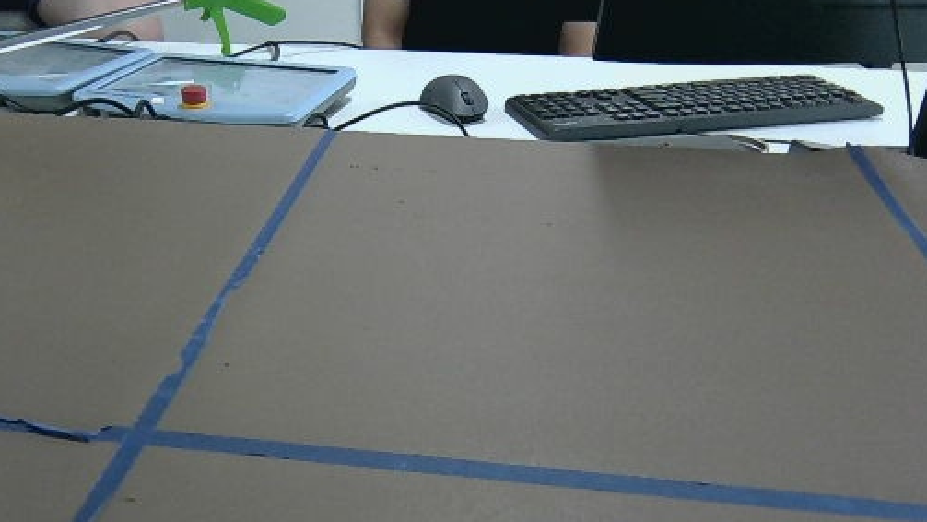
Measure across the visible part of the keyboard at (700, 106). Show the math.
Real span ≈ 43.6 cm
Edges: (519, 120), (859, 95)
Span in the image = √((859 - 519)² + (120 - 95)²) = 341 px
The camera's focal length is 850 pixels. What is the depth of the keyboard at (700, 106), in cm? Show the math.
Depth = focal length · real span / span in the image = 850 · 43.6 / 341 = 108.7 cm
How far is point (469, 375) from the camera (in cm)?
40.1
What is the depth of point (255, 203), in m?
0.57
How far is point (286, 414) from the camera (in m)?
0.38
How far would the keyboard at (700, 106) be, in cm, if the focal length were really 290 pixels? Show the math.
Depth = focal length · real span / span in the image = 290 · 43.6 / 341 = 37.1 cm
